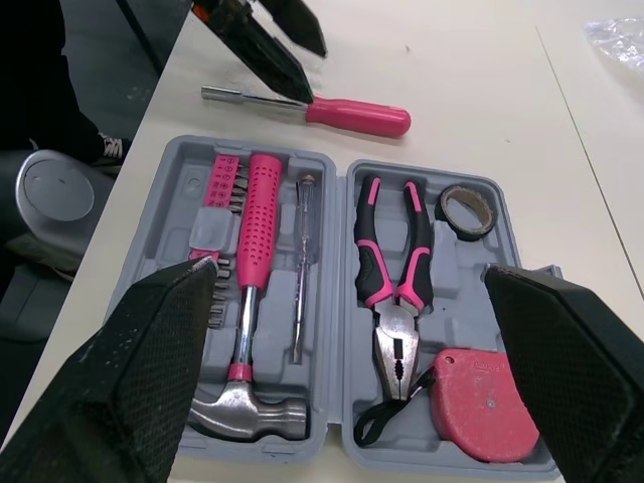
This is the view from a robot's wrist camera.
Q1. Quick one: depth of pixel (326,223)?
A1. 10.3 in

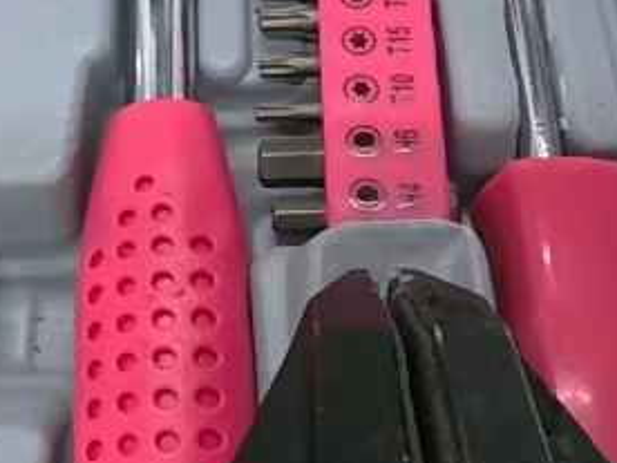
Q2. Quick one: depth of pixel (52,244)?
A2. 4.6 in

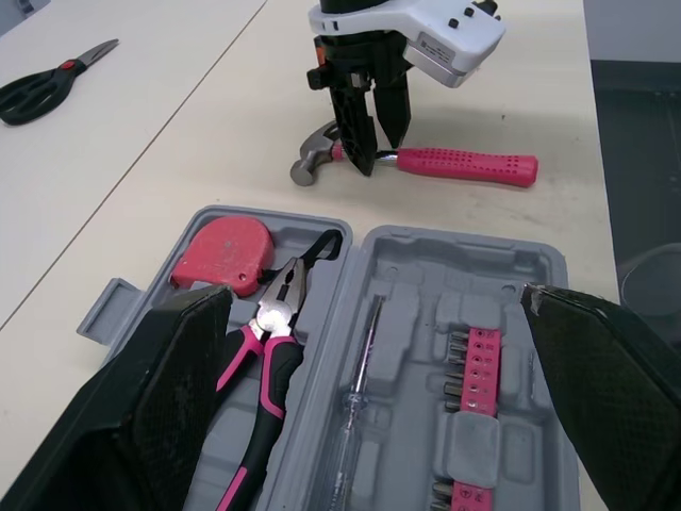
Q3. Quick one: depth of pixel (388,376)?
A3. 8.7 in

